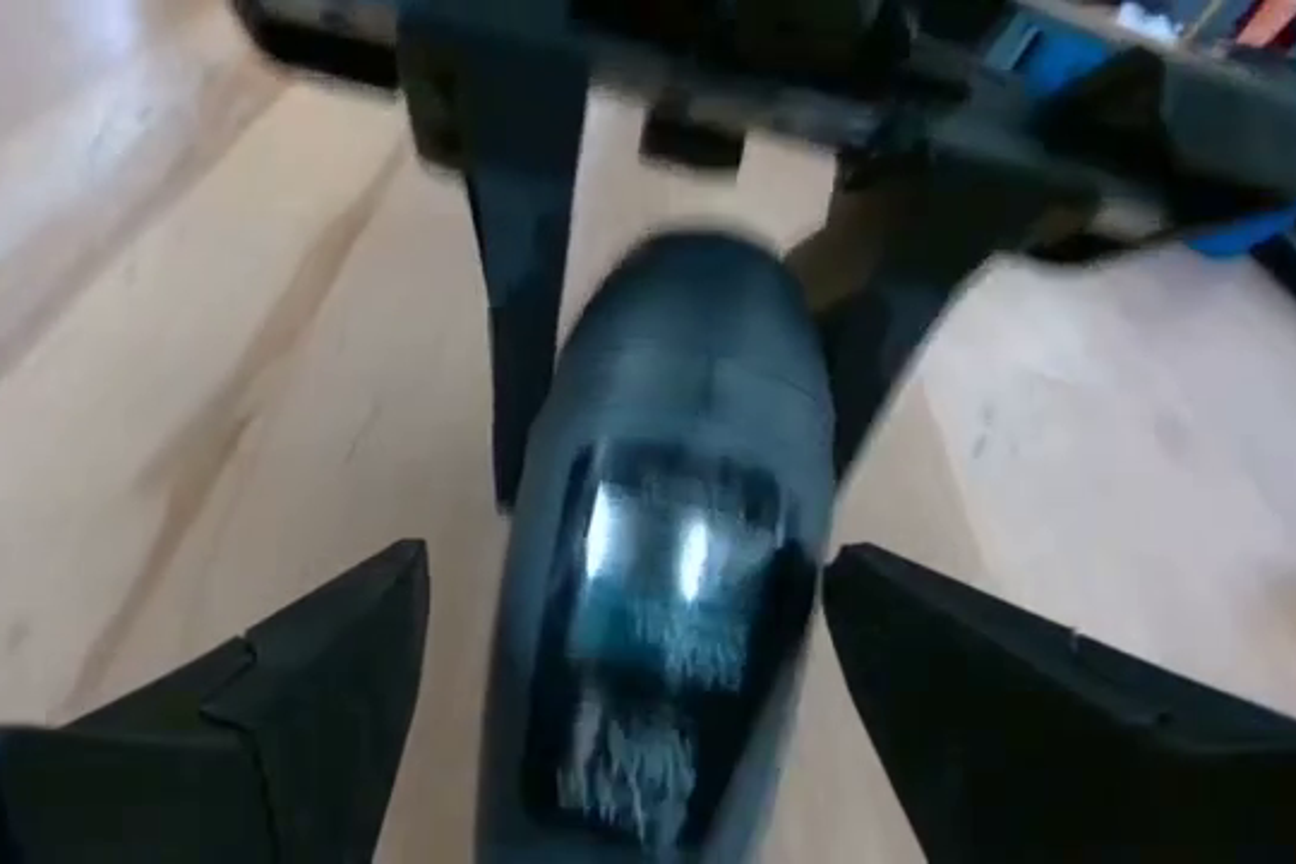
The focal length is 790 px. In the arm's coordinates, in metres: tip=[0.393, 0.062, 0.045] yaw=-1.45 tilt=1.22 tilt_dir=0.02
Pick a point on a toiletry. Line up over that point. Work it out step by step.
Toiletry: pixel (678, 541)
Where the gripper would land: (623, 572)
Offset right in the picture: about 0.004 m
Offset up in the picture: about 0.000 m
Picture right, in the arm's axes = (cos(yaw), sin(yaw)) = (cos(-1.45), sin(-1.45)) = (0.121, -0.993)
Picture up, in the arm's axes = (-sin(yaw), cos(yaw)) = (0.993, 0.121)
Move = offset right * picture right + offset up * picture up = 0.004 * (0.121, -0.993) + 0.000 * (0.993, 0.121) = (0.000, -0.004) m
Goal = tip + move = (0.393, 0.062) + (0.000, -0.004) = (0.393, 0.058) m
Length of the move = sqrt(0.000^2 + (-0.004)^2) = 0.004 m
Already lined up (within 0.02 m)? 0.004 < 0.02, so yes
